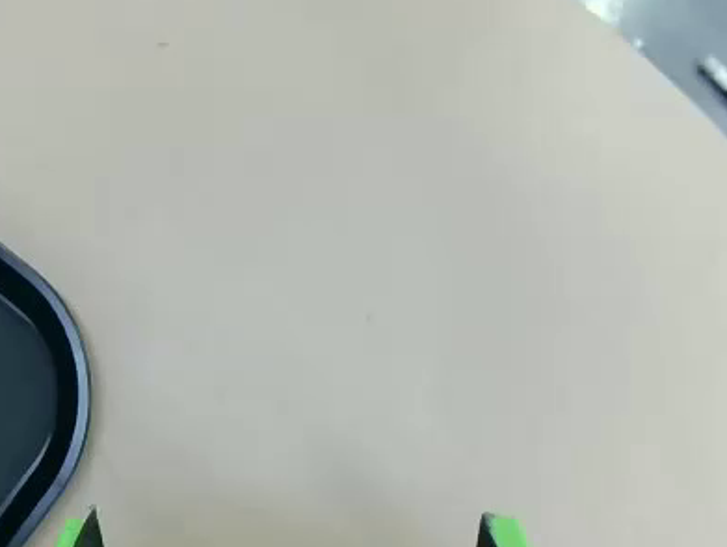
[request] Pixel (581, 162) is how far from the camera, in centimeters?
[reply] I'd estimate 31.6 cm.
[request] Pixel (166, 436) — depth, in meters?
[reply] Around 0.235 m.
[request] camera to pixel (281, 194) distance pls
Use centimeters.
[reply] The depth is 27.1 cm.
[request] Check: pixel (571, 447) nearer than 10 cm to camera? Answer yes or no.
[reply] no
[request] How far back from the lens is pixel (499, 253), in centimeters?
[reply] About 29.0 cm from the camera.
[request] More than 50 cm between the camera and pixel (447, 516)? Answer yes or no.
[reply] no
